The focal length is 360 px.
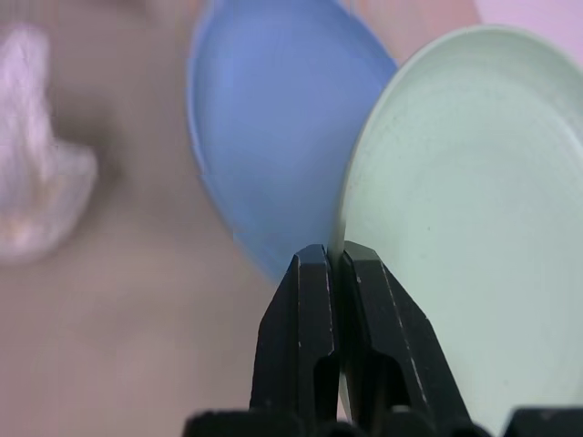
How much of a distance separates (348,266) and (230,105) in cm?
14.4

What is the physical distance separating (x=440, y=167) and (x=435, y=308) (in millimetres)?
54

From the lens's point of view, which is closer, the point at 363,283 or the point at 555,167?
the point at 363,283

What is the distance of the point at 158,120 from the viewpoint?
0.173m

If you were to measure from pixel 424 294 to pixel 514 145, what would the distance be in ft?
0.286

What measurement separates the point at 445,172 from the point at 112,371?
15.7cm

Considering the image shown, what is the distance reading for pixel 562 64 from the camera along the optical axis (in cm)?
16.2

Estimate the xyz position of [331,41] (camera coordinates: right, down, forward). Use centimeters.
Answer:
(3.1, -12.7, 25.5)

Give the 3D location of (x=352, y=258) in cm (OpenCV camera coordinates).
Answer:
(1.5, 0.9, 8.2)

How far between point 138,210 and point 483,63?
0.161 meters

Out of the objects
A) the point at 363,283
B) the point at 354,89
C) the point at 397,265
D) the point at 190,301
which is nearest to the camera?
the point at 363,283

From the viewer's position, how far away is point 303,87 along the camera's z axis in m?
0.233

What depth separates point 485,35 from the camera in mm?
141

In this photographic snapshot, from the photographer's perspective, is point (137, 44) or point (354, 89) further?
point (354, 89)

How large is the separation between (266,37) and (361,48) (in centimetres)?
9.2

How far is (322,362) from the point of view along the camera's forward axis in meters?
0.061

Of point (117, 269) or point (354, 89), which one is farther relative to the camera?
point (354, 89)

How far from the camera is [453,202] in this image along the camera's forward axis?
14.1 cm

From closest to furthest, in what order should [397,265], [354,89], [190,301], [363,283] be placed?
[363,283], [397,265], [190,301], [354,89]

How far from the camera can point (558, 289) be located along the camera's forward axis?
0.543 feet

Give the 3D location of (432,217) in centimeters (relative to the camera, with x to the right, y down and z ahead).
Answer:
(5.5, -0.1, 13.5)

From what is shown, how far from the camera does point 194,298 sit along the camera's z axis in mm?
172

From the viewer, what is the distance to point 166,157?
0.173 meters
